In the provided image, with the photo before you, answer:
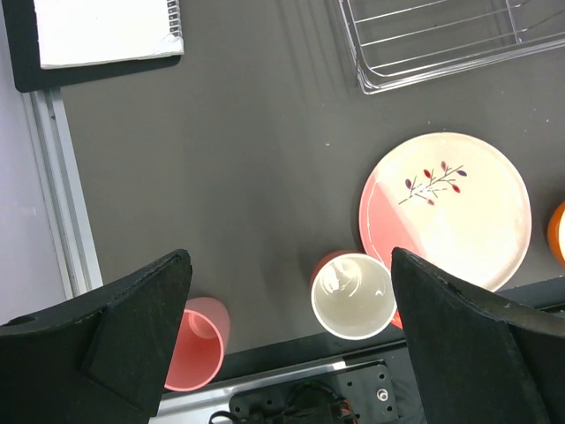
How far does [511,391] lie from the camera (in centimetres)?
6.7

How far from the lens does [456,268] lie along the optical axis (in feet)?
1.37

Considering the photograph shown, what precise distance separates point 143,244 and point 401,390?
0.37 m

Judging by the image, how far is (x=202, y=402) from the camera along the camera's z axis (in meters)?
0.42

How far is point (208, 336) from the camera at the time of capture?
417 millimetres

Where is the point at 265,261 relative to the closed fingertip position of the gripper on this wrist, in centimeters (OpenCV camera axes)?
(-2.8, 4.1, 27.9)

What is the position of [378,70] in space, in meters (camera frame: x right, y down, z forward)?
(0.115, -0.179, 0.430)

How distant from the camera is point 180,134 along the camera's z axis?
43.4 cm

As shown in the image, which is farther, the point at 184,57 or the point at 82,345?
the point at 184,57

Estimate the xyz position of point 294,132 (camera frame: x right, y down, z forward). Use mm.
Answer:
(9, -101, 431)

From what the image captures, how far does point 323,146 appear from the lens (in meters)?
0.43

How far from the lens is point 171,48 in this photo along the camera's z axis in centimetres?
42.6

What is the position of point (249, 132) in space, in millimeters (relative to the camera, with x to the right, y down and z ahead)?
(-47, -101, 432)

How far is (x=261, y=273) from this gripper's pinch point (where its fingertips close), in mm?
286

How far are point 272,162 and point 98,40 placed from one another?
269 millimetres

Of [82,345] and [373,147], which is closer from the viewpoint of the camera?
[82,345]

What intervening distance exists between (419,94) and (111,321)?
17.28 inches

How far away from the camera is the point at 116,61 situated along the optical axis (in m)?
0.43

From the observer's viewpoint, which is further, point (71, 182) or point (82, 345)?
point (71, 182)

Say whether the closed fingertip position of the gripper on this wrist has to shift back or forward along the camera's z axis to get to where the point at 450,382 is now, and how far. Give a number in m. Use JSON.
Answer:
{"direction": "back", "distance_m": 0.057}

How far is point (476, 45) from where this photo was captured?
0.43m

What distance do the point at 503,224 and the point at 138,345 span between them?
442 millimetres

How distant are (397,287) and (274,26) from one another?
1.316ft

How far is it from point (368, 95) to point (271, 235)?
0.21 m

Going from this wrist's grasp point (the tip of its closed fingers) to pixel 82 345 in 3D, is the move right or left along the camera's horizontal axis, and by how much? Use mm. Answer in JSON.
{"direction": "left", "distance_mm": 46}
